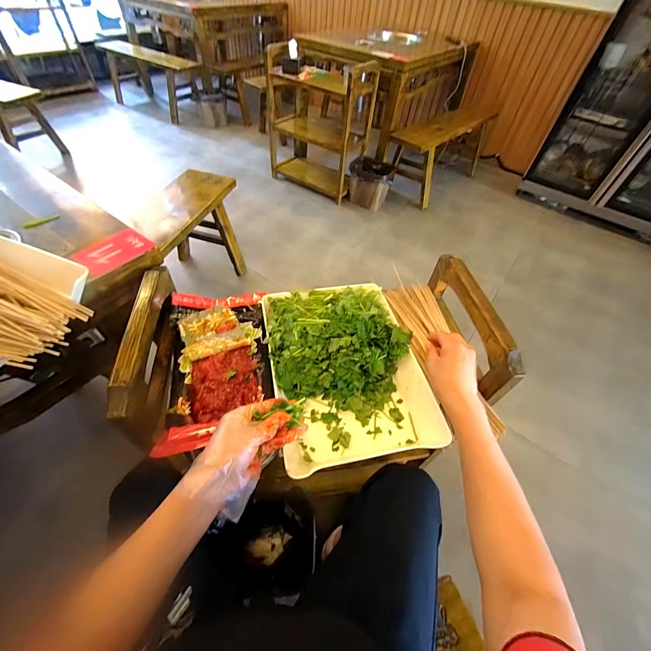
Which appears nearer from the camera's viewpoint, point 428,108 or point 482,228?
point 482,228

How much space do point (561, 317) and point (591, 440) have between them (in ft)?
1.717

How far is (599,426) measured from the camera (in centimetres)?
101.3

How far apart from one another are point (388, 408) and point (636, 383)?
115.5cm

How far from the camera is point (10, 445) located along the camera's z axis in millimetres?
1156

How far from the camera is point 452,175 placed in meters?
2.270

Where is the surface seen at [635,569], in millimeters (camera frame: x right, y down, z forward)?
(821, 646, 824)

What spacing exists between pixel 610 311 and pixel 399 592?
1.626 metres

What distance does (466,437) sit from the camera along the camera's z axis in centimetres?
38.3

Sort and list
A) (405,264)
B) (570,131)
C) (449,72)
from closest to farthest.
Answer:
1. (405,264)
2. (570,131)
3. (449,72)

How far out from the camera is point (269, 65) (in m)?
1.754

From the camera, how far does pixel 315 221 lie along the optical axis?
192.1 centimetres

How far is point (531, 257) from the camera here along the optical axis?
1.652 meters

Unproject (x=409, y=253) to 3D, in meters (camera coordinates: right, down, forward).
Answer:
(0.452, -0.390, 1.686)

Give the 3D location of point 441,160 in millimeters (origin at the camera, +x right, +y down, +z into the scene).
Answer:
(869, -1239, 2341)

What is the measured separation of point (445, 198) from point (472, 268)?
2.161ft

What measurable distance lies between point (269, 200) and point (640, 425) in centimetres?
211.9

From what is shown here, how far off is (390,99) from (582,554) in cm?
210.6

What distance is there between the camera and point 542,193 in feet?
6.439

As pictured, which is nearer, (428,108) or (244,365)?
(244,365)

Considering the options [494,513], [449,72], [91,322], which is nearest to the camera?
[494,513]

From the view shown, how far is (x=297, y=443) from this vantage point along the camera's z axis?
1.525ft

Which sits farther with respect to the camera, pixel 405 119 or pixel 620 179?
pixel 405 119
